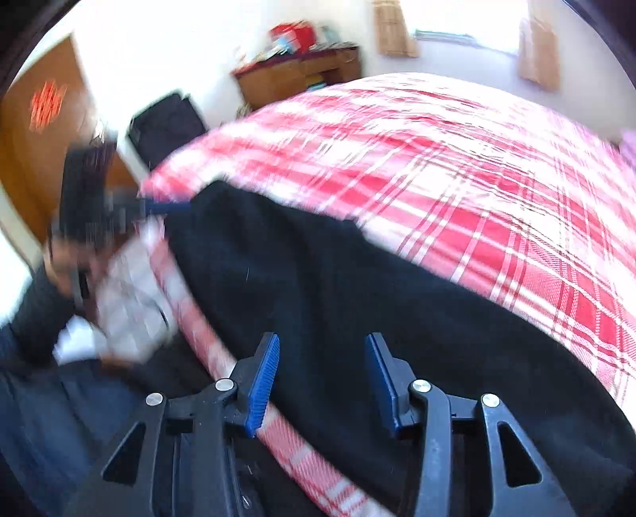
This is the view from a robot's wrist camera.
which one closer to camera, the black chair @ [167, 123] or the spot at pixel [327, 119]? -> the spot at pixel [327, 119]
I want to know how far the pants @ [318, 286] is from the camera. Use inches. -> 7.5 inches
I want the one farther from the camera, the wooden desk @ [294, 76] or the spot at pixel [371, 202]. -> the wooden desk @ [294, 76]
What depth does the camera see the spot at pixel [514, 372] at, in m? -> 0.109 meters
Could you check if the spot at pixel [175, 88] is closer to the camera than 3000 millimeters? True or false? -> true
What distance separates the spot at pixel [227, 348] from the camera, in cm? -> 19.6 centimeters
